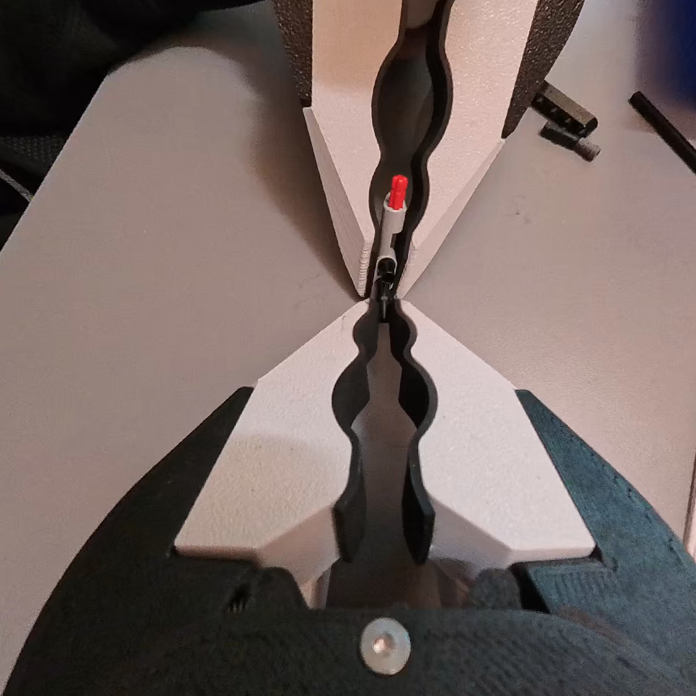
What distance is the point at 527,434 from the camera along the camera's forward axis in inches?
3.17

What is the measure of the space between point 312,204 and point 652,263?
0.460 ft

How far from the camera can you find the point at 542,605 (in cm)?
5.6

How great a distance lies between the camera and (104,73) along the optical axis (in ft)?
0.722

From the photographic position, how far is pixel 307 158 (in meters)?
0.192

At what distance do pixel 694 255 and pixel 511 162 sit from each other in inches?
3.25

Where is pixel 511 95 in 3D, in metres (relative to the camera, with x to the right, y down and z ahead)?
(0.051, -0.078, 0.129)

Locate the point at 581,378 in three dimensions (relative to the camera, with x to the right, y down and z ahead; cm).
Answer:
(8.5, 1.1, 15.0)

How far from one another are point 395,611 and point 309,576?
0.085 ft

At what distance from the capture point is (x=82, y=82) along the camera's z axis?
22.1 centimetres

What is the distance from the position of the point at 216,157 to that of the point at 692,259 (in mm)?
203

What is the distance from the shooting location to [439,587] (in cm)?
13.3

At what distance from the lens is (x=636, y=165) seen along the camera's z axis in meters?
0.176

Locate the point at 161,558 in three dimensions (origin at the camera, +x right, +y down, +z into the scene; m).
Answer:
(-0.026, 0.030, 0.065)

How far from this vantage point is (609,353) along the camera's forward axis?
5.97 inches

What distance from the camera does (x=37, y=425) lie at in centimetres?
16.3
